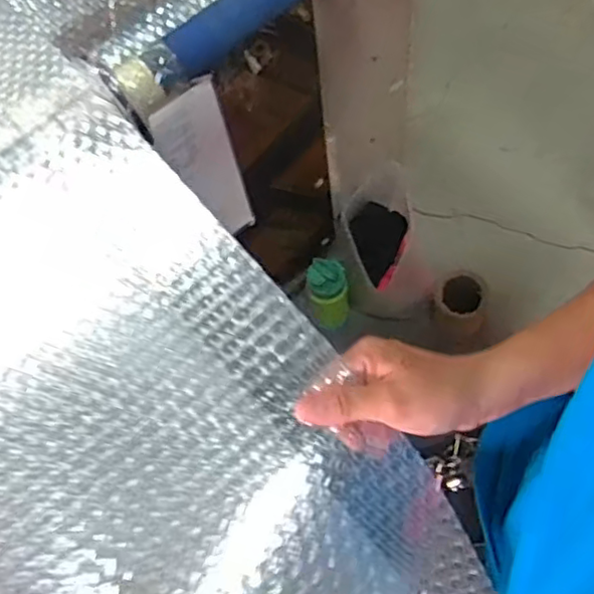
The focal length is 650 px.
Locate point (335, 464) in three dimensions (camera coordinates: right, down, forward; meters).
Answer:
(0.022, 0.097, 0.375)

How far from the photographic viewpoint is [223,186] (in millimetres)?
801

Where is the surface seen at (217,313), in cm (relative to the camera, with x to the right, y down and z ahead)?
(-4.9, 1.0, 40.1)

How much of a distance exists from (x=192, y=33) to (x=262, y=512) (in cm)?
34.0

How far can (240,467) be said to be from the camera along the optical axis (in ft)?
1.221

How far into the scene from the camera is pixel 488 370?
0.380m

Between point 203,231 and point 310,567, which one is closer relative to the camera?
point 310,567

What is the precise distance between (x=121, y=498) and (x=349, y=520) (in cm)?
12.9

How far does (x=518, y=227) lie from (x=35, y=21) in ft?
3.343

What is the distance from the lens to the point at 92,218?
42.4 cm

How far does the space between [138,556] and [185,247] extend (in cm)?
18.1

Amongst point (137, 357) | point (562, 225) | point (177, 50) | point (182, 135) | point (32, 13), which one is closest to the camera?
point (137, 357)

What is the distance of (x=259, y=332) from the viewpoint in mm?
393

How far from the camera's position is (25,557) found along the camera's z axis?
0.354 meters

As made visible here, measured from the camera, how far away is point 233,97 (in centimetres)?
71.8

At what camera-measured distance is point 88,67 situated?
0.446 meters

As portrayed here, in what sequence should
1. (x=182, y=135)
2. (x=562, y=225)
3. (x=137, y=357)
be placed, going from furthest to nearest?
(x=562, y=225) > (x=182, y=135) > (x=137, y=357)

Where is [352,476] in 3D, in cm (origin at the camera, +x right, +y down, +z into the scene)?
(3.2, 10.5, 37.6)

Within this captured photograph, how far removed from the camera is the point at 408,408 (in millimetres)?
362

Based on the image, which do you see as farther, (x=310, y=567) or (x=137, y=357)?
(x=137, y=357)

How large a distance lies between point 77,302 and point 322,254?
2.506ft

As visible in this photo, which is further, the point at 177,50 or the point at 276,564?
the point at 177,50

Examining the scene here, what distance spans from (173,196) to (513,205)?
107.6cm
